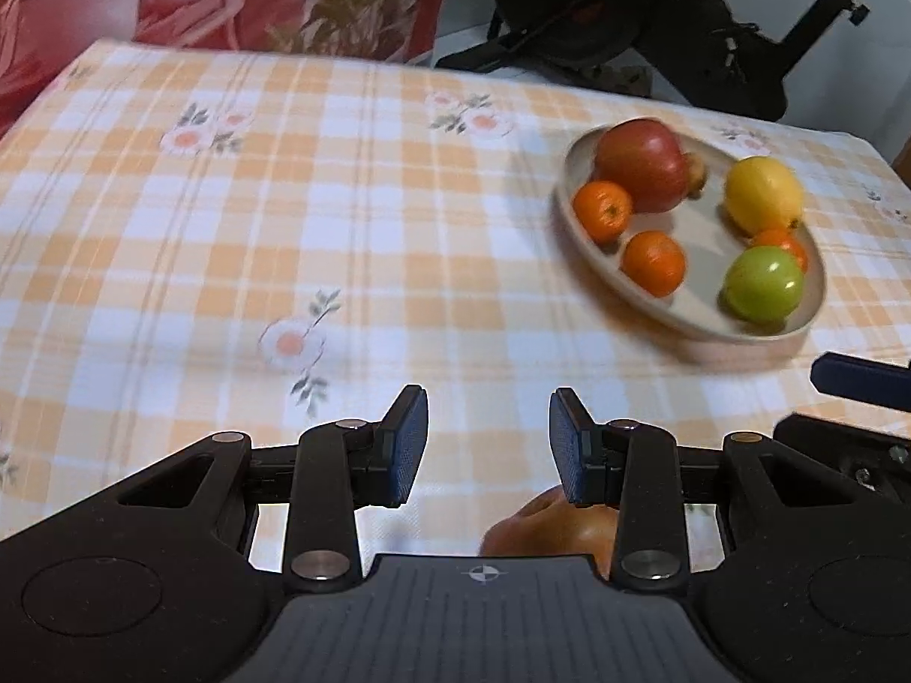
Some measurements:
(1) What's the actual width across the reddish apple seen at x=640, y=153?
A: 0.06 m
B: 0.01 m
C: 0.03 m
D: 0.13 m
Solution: A
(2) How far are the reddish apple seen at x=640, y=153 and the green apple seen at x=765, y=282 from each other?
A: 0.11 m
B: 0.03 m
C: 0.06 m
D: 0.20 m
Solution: A
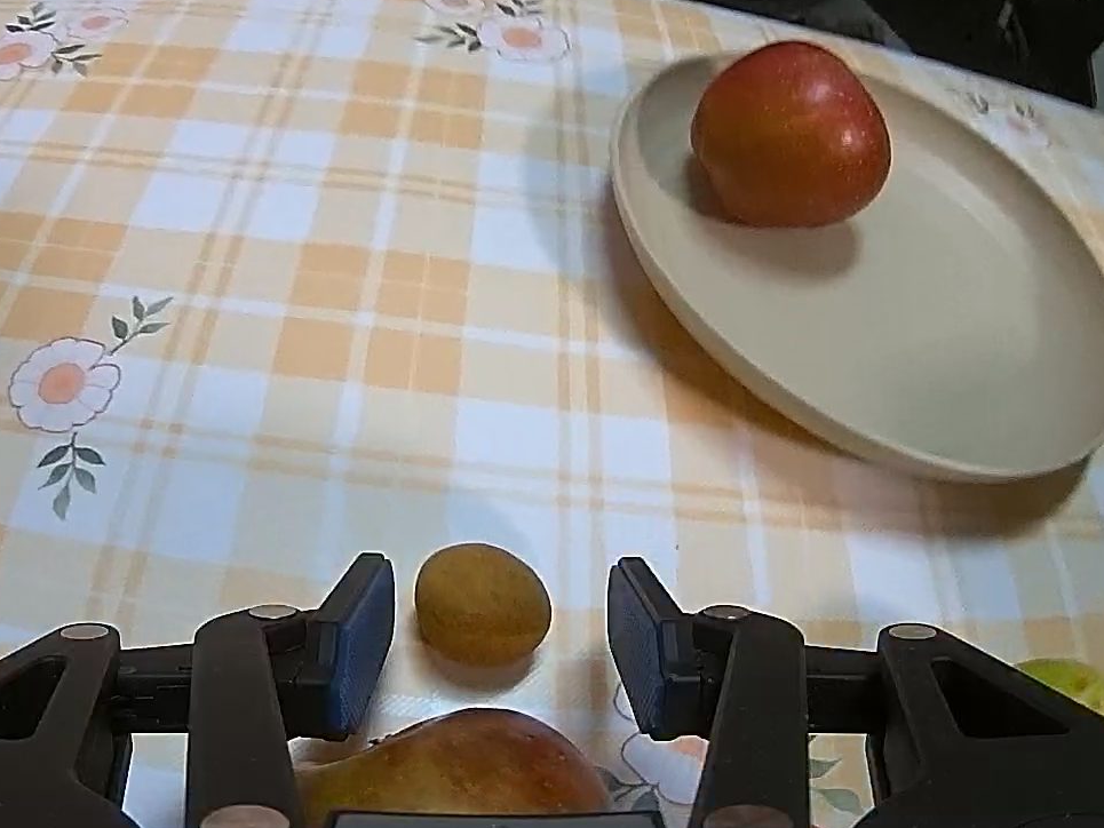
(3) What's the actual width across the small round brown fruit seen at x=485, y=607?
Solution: 0.03 m
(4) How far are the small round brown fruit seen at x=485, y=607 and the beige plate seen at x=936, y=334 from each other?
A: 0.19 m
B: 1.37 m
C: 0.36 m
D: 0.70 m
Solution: A
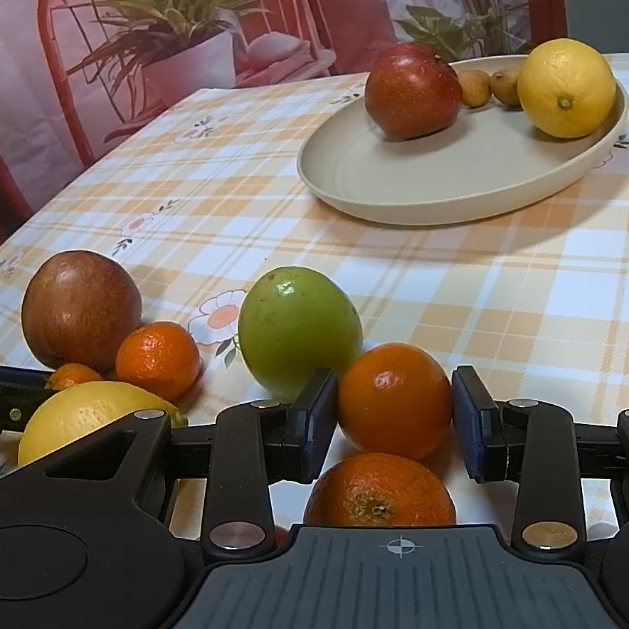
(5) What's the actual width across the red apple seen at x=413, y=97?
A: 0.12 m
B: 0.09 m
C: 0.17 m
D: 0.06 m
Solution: D
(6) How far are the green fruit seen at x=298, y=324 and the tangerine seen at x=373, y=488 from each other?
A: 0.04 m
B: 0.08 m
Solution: B
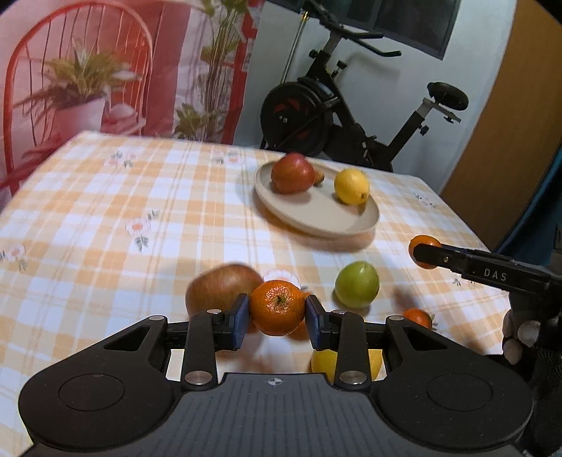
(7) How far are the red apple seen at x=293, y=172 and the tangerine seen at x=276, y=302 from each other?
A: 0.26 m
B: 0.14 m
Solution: A
